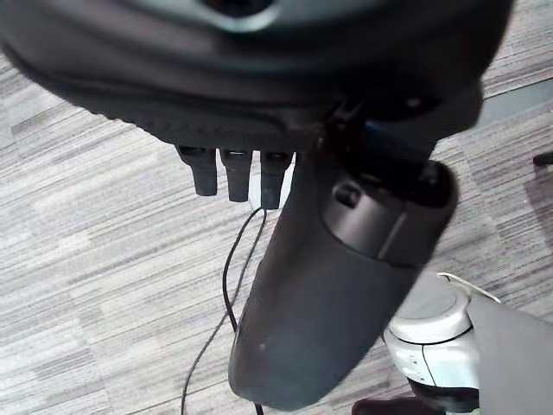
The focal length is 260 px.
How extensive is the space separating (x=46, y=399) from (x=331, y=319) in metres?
0.967

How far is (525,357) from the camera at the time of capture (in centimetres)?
21.5

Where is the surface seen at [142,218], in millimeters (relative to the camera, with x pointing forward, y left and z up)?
(658, 341, -5)

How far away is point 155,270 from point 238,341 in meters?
0.594

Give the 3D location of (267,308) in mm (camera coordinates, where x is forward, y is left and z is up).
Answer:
(84, 3, -29)

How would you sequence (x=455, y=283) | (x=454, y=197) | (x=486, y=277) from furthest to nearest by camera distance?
1. (x=486, y=277)
2. (x=455, y=283)
3. (x=454, y=197)

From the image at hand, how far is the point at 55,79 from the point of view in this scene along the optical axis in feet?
0.164

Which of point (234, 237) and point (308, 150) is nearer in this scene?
point (308, 150)

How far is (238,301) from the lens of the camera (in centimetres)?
63.8

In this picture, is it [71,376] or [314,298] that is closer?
[314,298]

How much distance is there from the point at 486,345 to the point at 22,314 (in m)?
0.973

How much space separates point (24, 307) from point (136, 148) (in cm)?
50.9

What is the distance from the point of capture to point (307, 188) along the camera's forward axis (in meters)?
0.063

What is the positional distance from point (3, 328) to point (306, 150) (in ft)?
3.309

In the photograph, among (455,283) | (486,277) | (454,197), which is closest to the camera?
(454,197)

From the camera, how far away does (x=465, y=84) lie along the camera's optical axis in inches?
1.85

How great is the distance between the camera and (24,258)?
2.224 feet

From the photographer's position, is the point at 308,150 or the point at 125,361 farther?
the point at 125,361

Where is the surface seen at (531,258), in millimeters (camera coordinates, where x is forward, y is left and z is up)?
(615, -599, -99)

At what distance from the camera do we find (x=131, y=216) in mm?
660

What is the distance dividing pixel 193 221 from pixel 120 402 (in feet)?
1.603

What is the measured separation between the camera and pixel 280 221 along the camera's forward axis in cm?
8.1

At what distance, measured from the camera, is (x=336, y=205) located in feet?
0.184
